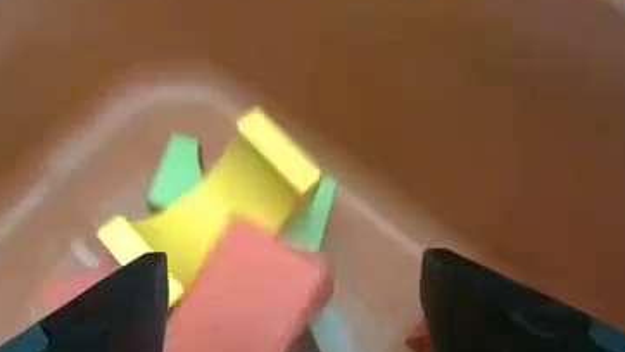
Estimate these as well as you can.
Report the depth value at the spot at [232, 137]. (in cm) 22.5 cm
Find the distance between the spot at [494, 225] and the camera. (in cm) 19.7 cm
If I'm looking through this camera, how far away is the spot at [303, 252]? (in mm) 157 mm
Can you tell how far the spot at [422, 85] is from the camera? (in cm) 17.2 cm
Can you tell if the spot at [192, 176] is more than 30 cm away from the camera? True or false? False
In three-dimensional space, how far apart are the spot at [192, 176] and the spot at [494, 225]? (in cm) 10.3 cm
